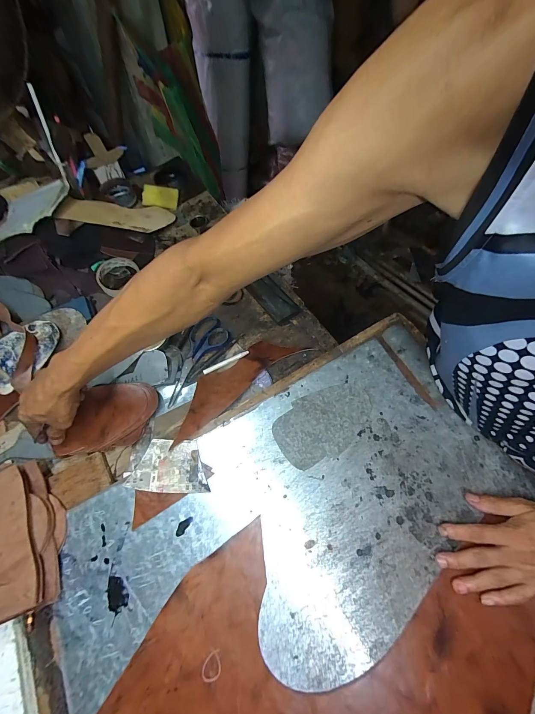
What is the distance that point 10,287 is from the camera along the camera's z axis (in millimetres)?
619

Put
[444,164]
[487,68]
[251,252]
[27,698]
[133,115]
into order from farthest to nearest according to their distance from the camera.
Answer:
[133,115], [27,698], [251,252], [444,164], [487,68]

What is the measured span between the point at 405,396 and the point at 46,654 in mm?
572

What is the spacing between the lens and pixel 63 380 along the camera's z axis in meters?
0.36

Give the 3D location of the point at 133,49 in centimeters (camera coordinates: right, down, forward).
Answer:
(-28.2, -64.8, 61.7)

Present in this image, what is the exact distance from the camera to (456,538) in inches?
14.31

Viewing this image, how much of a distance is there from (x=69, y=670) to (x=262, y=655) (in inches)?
9.07

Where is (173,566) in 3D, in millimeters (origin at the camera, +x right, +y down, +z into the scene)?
(-123, 275, 385)

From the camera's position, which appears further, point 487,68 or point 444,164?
point 444,164

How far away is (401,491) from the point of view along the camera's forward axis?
1.313ft

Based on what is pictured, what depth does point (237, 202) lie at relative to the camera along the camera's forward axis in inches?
35.02

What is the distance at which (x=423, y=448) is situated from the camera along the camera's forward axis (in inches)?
16.49

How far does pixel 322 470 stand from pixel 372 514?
8.3 centimetres

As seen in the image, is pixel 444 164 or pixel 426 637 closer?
pixel 444 164

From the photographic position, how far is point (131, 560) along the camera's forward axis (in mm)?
391

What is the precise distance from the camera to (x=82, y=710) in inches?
13.05

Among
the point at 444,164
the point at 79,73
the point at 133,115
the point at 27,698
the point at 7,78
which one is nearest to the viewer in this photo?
the point at 444,164

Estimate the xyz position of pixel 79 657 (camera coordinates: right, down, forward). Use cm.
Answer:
(-22.6, 36.1, 35.1)

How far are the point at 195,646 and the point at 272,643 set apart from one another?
0.09 m

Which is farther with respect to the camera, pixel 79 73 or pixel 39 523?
pixel 79 73

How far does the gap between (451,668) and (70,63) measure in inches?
63.04

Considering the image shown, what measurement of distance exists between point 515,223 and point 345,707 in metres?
0.48

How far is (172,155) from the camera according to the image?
32.86 inches
